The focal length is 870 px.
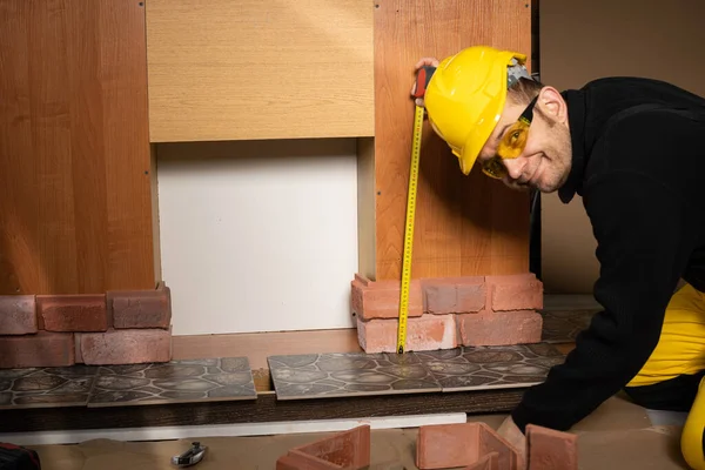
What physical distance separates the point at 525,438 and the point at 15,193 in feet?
5.71

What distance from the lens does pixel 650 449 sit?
2365 millimetres

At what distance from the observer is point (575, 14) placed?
3.83m

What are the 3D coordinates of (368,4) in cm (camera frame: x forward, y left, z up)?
(282, -5, 75)

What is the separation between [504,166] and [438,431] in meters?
0.71

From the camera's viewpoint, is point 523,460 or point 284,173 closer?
point 523,460

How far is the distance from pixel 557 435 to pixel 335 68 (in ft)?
4.53

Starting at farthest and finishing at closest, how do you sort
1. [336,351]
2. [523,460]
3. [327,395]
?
1. [336,351]
2. [327,395]
3. [523,460]

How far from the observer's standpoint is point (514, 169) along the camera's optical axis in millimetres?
2150

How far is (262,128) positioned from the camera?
282 centimetres

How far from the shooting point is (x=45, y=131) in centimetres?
276

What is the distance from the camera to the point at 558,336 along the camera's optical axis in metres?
3.15

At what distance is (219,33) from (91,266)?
33.6 inches

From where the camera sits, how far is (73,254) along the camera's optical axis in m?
2.81

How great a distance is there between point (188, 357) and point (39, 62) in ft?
3.51

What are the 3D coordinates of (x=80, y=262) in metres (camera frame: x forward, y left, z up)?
(2.82, 0.88, -0.09)

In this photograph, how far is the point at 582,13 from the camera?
12.6 feet

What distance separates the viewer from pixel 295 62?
2807 mm

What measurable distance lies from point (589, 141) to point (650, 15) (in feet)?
7.03

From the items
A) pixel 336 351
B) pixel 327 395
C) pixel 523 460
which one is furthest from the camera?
pixel 336 351

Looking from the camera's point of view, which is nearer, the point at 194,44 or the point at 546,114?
the point at 546,114

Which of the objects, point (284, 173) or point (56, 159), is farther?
point (284, 173)

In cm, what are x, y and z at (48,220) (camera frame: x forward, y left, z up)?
(279, 97, 5)
